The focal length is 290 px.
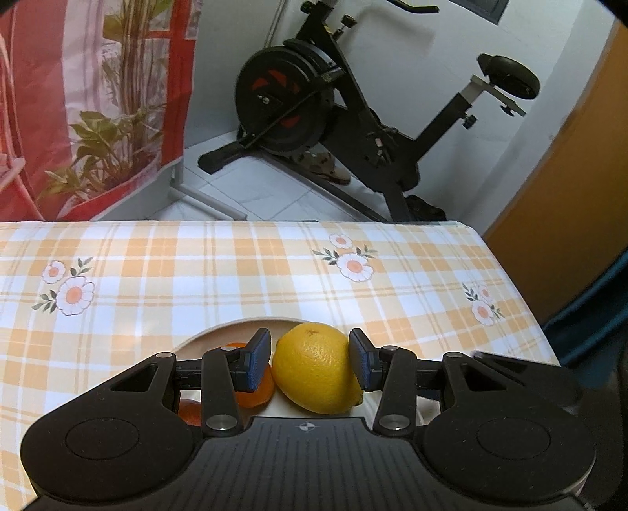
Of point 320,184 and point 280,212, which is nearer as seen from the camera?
point 280,212

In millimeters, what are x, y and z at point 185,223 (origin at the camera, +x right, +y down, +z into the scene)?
(-128, -45, 286)

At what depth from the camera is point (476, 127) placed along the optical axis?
93.9cm

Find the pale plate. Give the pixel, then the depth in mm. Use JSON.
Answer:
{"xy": [242, 325], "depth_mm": 193}

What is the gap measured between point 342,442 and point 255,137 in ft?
4.252

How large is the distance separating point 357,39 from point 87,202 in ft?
3.868

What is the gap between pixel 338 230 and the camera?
33.7 cm

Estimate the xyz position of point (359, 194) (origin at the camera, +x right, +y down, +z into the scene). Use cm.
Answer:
(23.5, -32.3, 128.1)

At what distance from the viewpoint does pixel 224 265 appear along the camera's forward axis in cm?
25.6

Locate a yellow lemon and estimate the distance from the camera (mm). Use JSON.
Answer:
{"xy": [314, 374], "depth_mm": 146}

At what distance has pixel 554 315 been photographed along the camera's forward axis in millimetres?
589

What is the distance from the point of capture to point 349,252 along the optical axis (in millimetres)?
312

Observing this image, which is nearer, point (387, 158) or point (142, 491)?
point (142, 491)

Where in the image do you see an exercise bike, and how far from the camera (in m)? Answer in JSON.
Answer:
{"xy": [314, 102], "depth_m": 0.957}

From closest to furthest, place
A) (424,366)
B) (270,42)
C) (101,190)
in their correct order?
(424,366)
(101,190)
(270,42)

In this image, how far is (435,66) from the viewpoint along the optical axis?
0.877 metres

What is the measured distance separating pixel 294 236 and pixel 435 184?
110.5 centimetres

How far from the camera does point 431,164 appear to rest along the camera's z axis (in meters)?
1.143

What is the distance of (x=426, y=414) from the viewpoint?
204mm

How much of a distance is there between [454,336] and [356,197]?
3.501 ft
